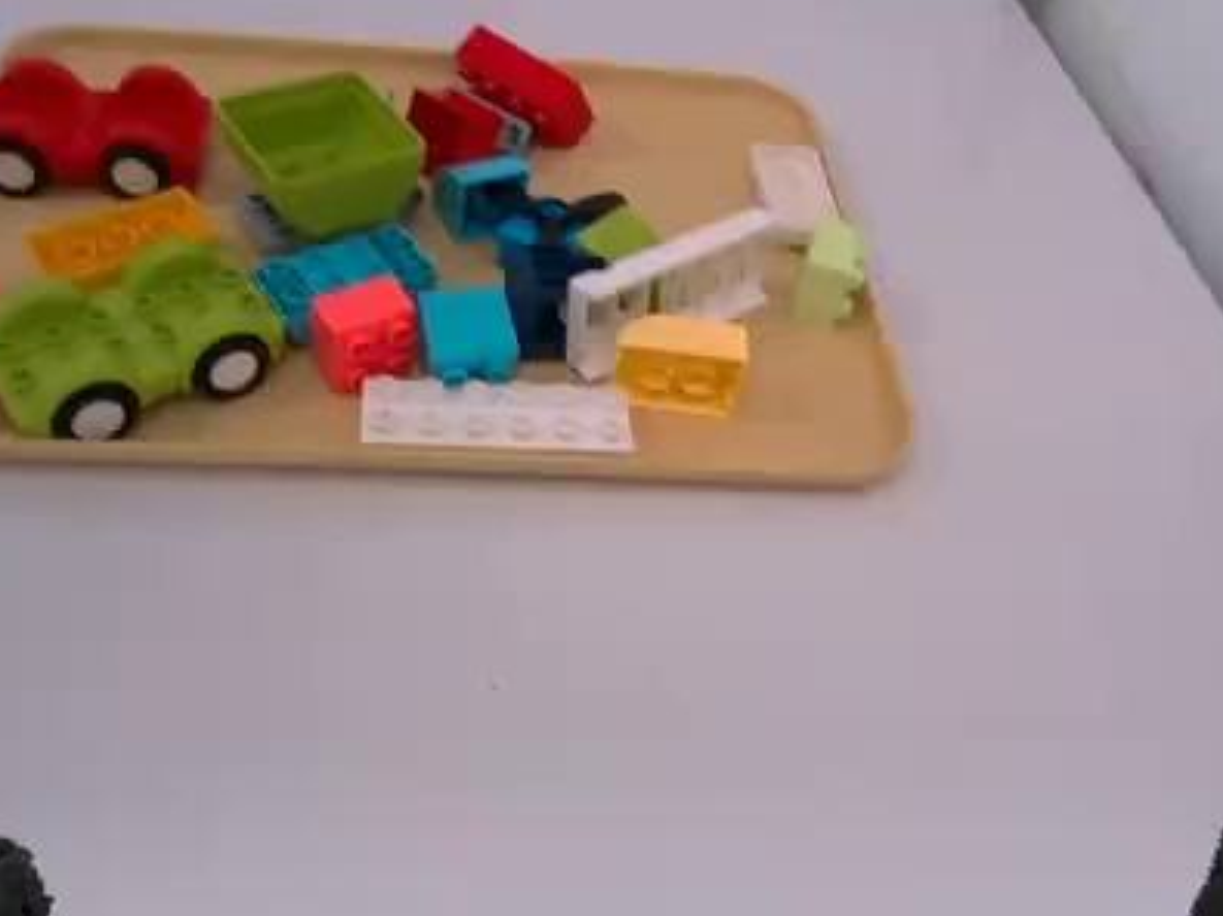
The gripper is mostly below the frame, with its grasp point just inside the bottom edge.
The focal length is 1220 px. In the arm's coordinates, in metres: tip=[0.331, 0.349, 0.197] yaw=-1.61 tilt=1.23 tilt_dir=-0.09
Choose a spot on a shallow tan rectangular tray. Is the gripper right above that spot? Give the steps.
Shallow tan rectangular tray: at (787, 428)
Going straight down, the gripper lands: below the image
Offset right in the image: about 0.095 m
Offset up in the image: about 0.291 m
Image right, in the arm's axes = (cos(yaw), sin(yaw)) = (cos(-1.61), sin(-1.61)) = (-0.039, -0.999)
Image up, in the arm's axes = (-sin(yaw), cos(yaw)) = (0.999, -0.039)
Move = offset right * image right + offset up * image up = 0.095 * (-0.039, -0.999) + 0.291 * (0.999, -0.039) = (0.287, -0.106) m
Target = tip + move = (0.331, 0.349) + (0.287, -0.106) = (0.618, 0.243) m
Distance to move = sqrt(0.287^2 + (-0.106)^2) = 0.306 m
Lined up (within 0.02 m)? 0.306 >= 0.02, so no
